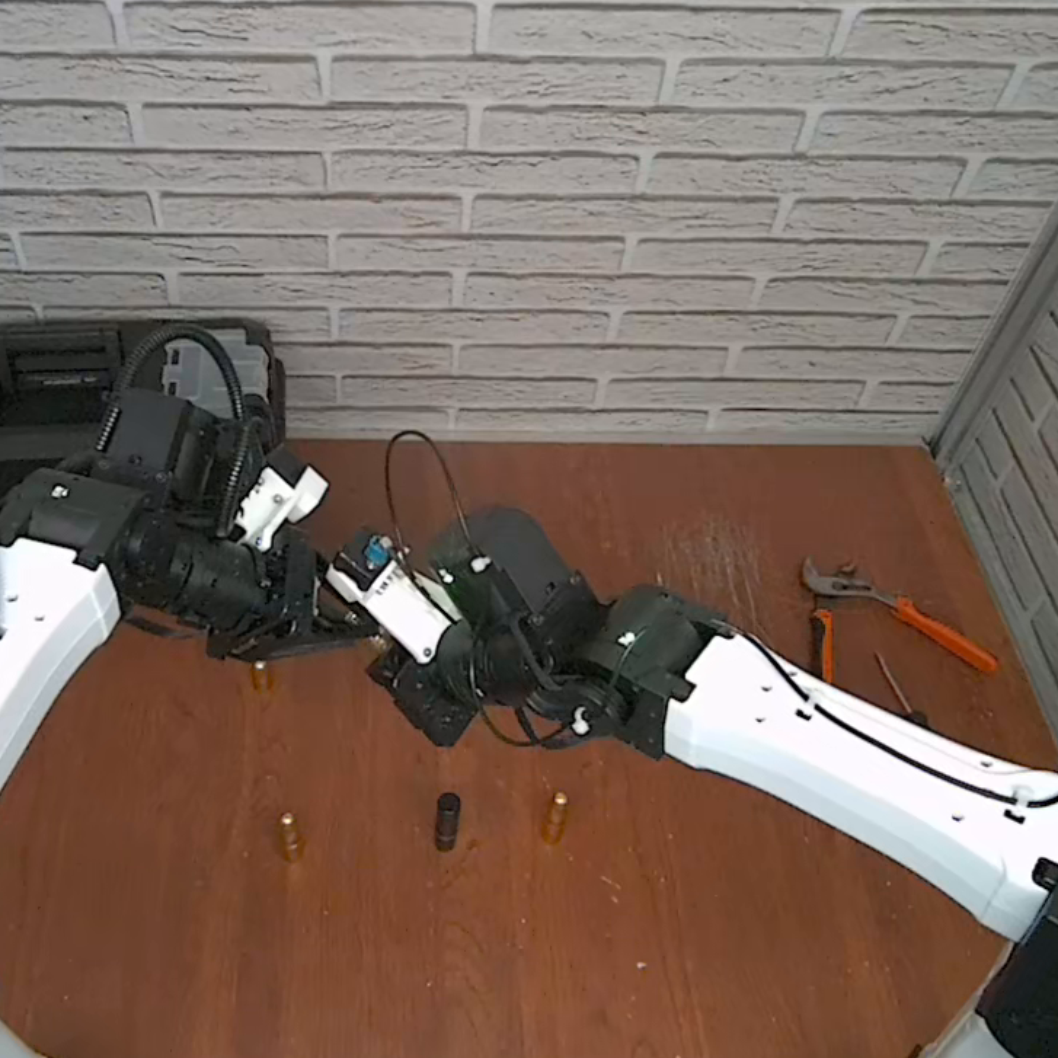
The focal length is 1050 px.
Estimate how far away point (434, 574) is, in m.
0.598
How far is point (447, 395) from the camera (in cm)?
122.7
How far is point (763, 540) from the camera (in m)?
1.139
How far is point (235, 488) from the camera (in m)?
0.658
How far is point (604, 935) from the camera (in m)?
0.879
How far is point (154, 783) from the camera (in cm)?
96.1
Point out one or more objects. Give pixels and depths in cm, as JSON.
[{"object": "orange handled pliers", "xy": [828, 590], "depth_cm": 109.2}, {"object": "black grey toolbox", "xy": [8, 400], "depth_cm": 102.6}]
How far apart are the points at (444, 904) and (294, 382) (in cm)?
59.6
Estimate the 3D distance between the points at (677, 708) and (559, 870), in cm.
43.1
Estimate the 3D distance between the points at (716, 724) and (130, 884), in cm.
57.7
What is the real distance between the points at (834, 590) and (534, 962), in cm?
50.4
